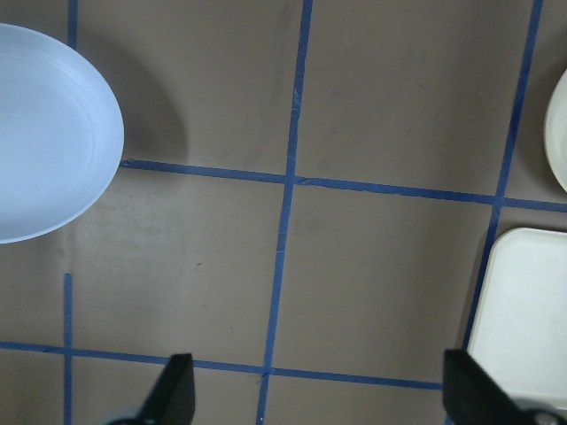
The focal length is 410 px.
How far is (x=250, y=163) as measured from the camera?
1.512 feet

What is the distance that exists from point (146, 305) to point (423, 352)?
0.342 metres

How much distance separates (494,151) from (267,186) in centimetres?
25.6

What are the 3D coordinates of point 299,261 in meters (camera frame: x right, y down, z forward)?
(0.017, 0.058, 0.484)

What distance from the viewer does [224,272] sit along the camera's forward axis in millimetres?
487

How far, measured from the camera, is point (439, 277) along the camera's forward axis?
0.488 meters

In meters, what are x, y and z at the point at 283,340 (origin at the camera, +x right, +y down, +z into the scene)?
(-0.003, 0.157, 0.505)

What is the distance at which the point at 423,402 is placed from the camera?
0.521 metres

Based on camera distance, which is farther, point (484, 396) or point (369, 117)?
point (369, 117)

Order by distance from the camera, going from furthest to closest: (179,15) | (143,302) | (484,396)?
(143,302), (179,15), (484,396)

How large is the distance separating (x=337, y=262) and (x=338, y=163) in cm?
11.6

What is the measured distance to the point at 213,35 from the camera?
1.423 feet

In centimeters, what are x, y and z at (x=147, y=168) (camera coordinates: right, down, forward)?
(-15.5, -4.9, 46.4)

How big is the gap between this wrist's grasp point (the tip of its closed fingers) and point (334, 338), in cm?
36.1

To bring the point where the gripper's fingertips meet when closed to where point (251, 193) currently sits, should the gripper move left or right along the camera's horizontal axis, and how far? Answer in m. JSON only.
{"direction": "left", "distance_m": 0.051}

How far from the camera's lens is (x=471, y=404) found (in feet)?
0.403

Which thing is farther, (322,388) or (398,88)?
(322,388)

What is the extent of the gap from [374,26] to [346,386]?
16.66 inches

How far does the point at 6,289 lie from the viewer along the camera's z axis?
493 millimetres

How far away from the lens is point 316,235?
47.8cm

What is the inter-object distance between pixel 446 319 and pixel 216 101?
371mm

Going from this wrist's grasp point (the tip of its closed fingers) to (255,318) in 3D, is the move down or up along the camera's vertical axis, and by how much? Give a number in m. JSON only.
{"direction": "down", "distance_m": 0.071}

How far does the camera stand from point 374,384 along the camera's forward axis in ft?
1.695

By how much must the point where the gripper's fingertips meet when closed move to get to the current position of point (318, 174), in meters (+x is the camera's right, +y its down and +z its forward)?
(0.025, -0.100, 0.303)

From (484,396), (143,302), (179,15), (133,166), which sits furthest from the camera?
(143,302)

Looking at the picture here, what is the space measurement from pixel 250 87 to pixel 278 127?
0.052 meters

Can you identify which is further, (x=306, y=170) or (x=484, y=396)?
(x=306, y=170)
